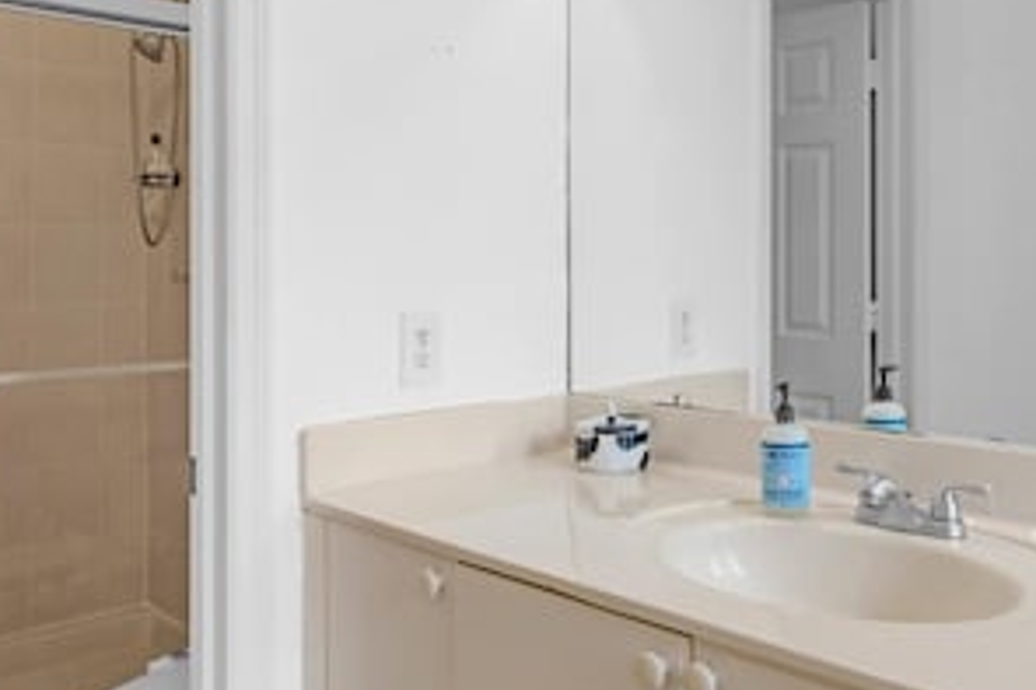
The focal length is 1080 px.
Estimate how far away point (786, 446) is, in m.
1.501
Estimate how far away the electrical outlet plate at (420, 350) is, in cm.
171.8
